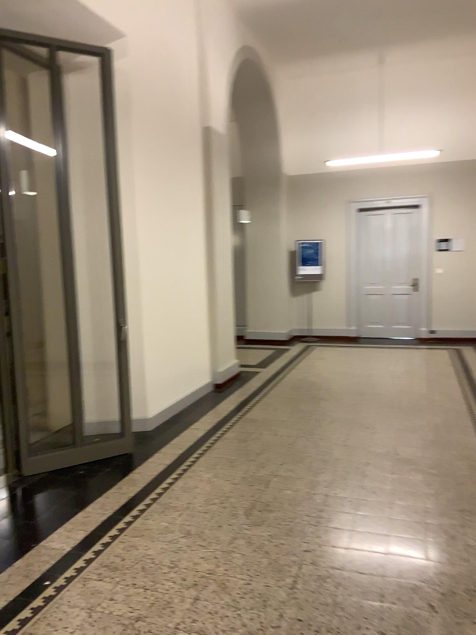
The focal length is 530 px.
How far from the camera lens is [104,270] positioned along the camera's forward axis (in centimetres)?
458

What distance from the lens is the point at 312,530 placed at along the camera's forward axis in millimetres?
2928

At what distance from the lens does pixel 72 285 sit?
414 centimetres

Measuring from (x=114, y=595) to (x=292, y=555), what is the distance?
888 mm

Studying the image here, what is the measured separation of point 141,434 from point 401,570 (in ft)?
8.61

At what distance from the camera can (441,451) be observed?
13.2ft

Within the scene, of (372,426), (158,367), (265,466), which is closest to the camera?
(265,466)

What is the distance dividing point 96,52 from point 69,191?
45.0 inches

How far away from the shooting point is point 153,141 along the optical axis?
4.82 m

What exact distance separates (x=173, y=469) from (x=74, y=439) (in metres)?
0.94

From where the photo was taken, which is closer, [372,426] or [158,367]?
[372,426]

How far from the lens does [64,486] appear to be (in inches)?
142

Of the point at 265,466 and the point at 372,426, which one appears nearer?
the point at 265,466

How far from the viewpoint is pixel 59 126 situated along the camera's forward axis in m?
3.80

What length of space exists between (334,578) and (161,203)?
355 cm

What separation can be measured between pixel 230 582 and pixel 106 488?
4.53ft

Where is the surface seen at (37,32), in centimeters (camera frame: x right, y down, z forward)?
(-145, -202, 383)

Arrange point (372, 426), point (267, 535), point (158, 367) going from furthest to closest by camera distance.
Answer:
point (158, 367) → point (372, 426) → point (267, 535)

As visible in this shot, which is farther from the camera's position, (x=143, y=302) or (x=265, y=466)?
(x=143, y=302)

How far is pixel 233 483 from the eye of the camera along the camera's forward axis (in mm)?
3576

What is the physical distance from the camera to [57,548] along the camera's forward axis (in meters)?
2.80

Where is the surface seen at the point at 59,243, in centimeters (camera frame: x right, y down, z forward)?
(-129, -49, 384)

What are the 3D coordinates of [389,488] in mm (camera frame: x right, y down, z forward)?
(989, 1157, 3432)
